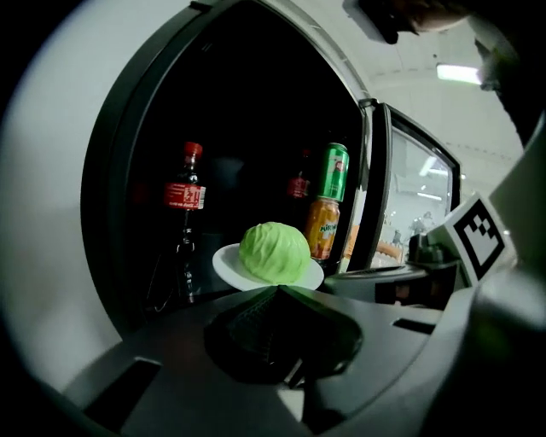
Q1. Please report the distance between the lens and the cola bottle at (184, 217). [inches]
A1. 5.9 in.

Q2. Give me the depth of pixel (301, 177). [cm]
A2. 26.2 cm.

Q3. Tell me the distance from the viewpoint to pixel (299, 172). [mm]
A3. 265 mm.

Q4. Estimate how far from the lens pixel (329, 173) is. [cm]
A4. 20.5 cm.

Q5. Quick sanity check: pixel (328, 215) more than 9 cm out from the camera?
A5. Yes.

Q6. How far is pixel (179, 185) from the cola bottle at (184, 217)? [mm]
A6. 41 mm.

